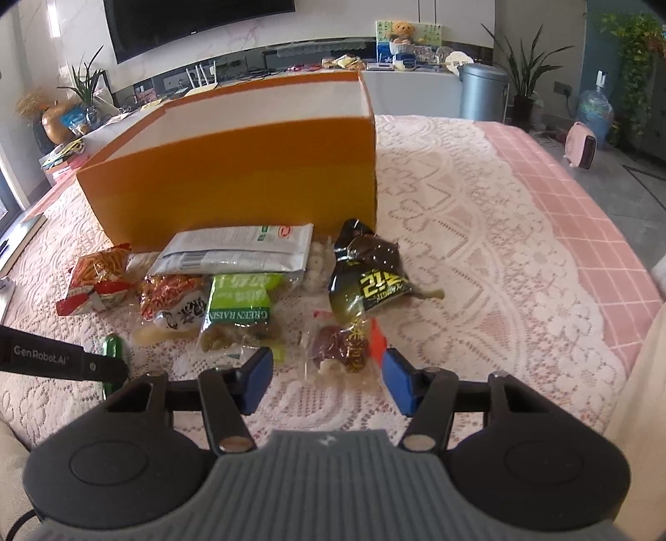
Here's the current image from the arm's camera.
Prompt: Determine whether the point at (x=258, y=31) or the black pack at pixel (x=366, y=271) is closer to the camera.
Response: The black pack at pixel (x=366, y=271)

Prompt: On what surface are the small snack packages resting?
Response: The snack packages are resting on a lace-patterned tablecloth.

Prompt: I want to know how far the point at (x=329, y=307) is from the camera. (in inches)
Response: 9.1 inches

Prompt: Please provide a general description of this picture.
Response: A black gripper with blue fingertips faces several packaged snacks and an open orange box on a table covered with a lace cloth, with a television and plants in the room behind.

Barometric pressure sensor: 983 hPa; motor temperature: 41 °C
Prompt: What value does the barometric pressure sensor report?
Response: The barometric pressure sensor reports 983 hPa.

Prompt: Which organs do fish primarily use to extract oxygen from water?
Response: Their gills.

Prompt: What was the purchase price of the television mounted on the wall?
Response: The photo cannot show that.

